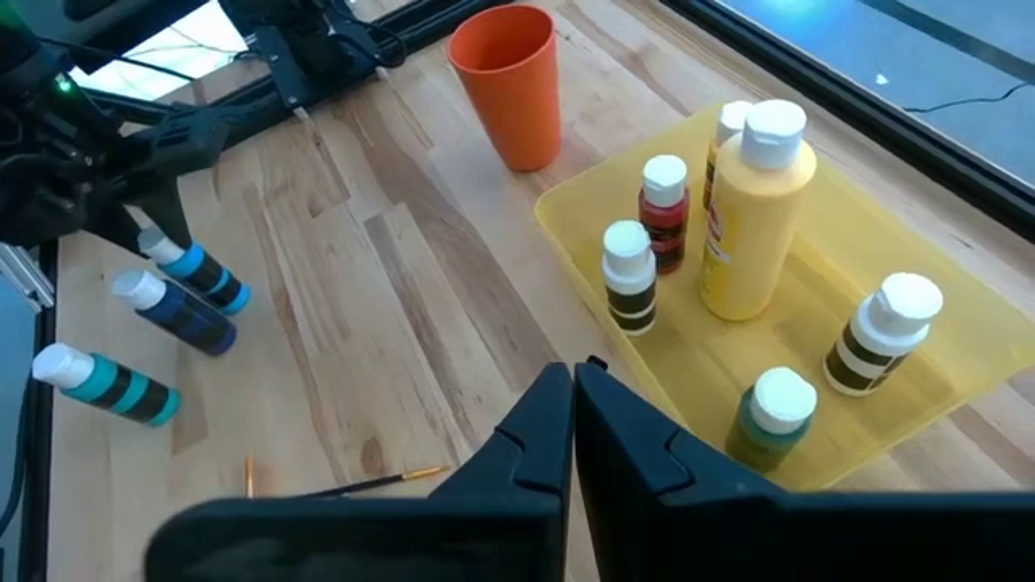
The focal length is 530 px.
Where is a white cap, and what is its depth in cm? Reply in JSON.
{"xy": [773, 126], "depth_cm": 24.7}
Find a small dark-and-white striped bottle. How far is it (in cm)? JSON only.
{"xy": [631, 264], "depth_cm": 31.0}
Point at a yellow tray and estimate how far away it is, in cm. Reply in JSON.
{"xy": [702, 356], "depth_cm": 36.6}
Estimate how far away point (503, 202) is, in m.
0.479
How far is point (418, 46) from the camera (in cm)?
64.4
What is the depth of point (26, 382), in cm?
48.3
